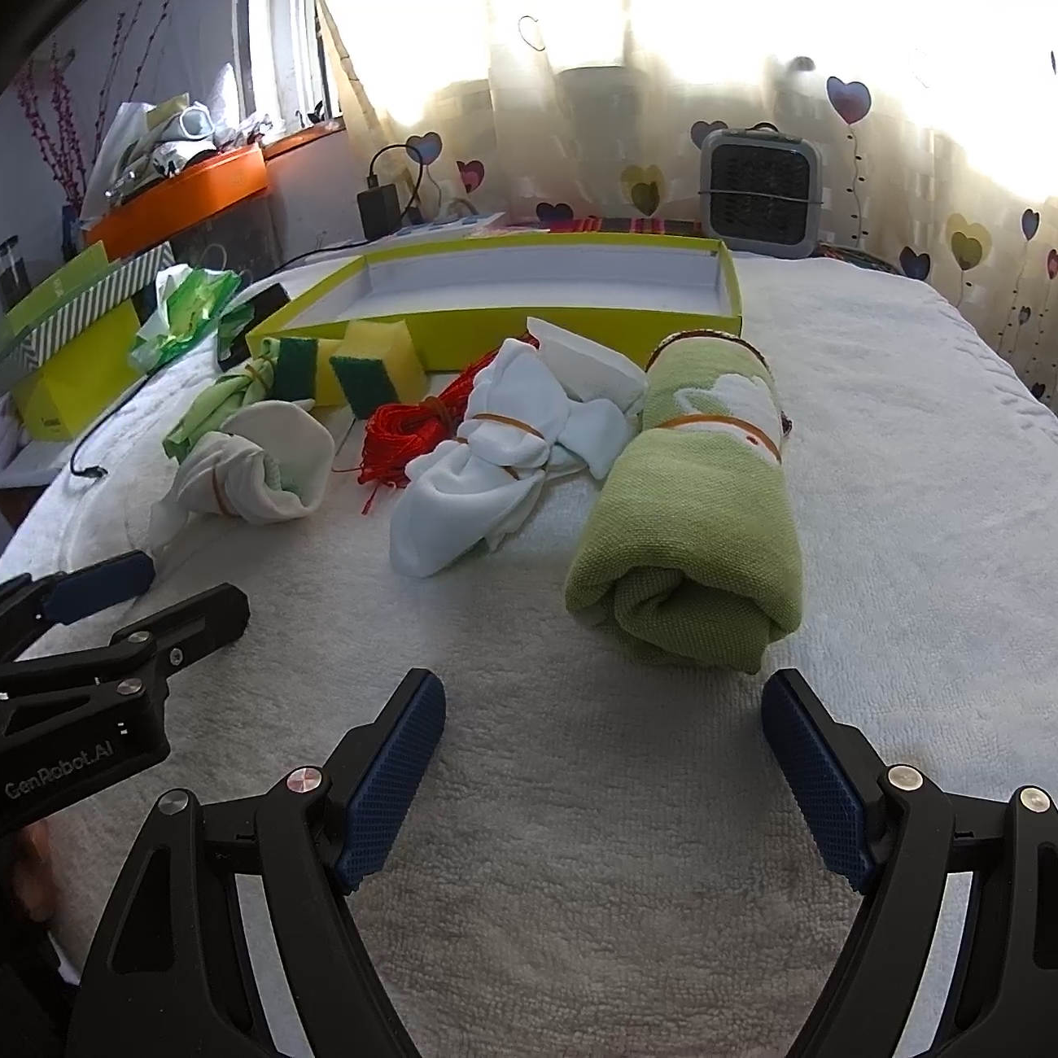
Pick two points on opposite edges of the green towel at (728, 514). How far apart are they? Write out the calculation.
True span ≈ 4.8 cm
Endpoints: (613, 468), (798, 542)
Span in the image = √((798 - 613)² + (542 - 468)²) = 199 px
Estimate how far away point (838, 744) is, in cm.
8.0
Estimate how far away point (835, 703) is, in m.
0.115
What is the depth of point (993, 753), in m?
0.097
